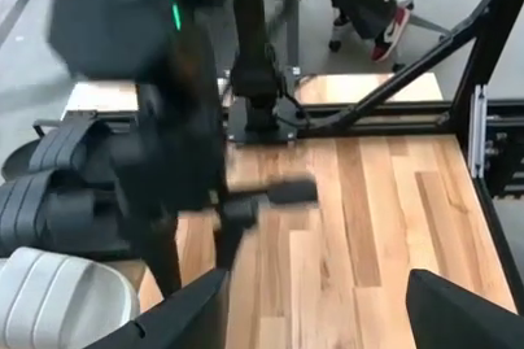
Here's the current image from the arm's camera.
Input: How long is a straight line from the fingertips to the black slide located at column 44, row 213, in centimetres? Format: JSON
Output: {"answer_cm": 44.2}
